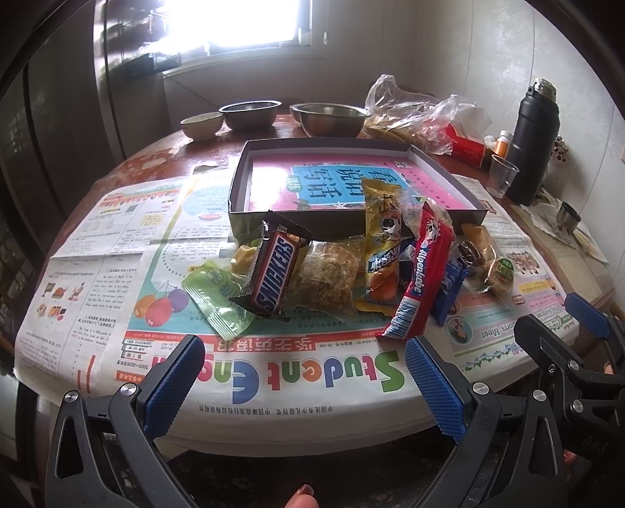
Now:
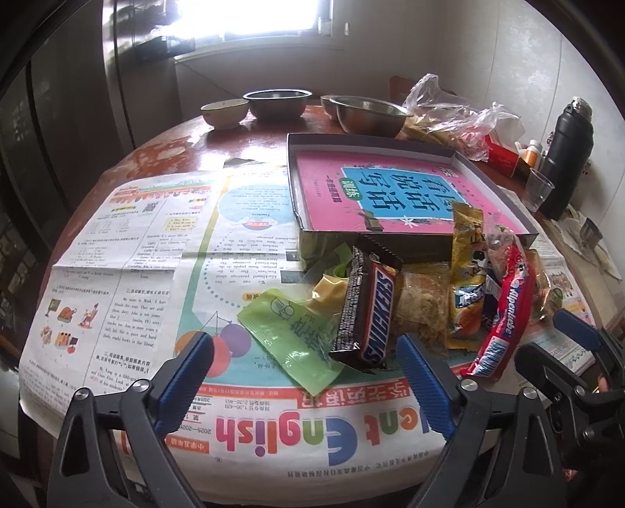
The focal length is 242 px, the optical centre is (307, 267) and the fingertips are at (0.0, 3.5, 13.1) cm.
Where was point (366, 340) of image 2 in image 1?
[258, 288]
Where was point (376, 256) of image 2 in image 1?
[283, 228]
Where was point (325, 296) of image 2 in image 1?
[239, 260]
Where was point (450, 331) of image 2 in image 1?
[362, 294]
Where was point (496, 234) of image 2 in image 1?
[415, 205]
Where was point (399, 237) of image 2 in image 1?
[311, 214]
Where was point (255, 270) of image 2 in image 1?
[201, 250]
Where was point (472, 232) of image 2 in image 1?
[380, 202]
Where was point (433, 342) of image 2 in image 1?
[337, 301]
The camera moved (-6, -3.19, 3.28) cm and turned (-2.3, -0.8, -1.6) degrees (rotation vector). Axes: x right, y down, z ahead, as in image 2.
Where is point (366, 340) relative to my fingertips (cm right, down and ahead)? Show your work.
Match in image 1: (258, 288)
Lens distortion: small
Without the rotation = (258, 288) rotated by (2.3, 0.8, 1.6) degrees = (261, 277)
Shift in x = 261 - 366 = -105 px
Pixels from centre = 261 - 307 = -46 px
Depth = (focal length · move right - pixels from centre · move ahead) / shift = (242 · (-6) - (-46) · 3.28) / (-105) = (-1452 - (-150.88)) / (-105) = -1301.12 / (-105) = 12.4 cm
Right of the camera ≈ 3.2 cm
Down from the camera ≈ 4.0 cm
Offset = (right, down, depth) - fingertips = (3.2, 4.0, 12.4) - (0.0, 3.5, 13.1) = (3.2, 0.5, -0.7) cm
Would closing now pinch that exact spot? maybe
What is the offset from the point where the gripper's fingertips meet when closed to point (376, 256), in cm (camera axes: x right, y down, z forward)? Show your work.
Match in image 1: (283, 228)
Lens distortion: small
Without the rotation = (283, 228) rotated by (2.3, 0.8, 1.6) degrees = (287, 217)
Shift in x = 287 - 376 = -89 px
Pixels from centre = 287 - 307 = -20 px
Depth = (focal length · move right - pixels from centre · move ahead) / shift = (242 · (-6) - (-20) · 3.28) / (-89) = (-1452 - (-65.6)) / (-89) = -1386.4 / (-89) = 15.6 cm
Right of the camera = (x - centre x) · depth / focal length = (376 - 307) · 15.6 / 242 = 4.4 cm
Down from the camera = (y - centre y) · depth / focal length = (256 - 267) · 15.6 / 242 = -0.7 cm
Offset = (right, down, depth) - fingertips = (4.4, -0.7, 15.6) - (0.0, 3.5, 13.1) = (4.4, -4.2, 2.5) cm
Would closing now pinch that exact spot? no
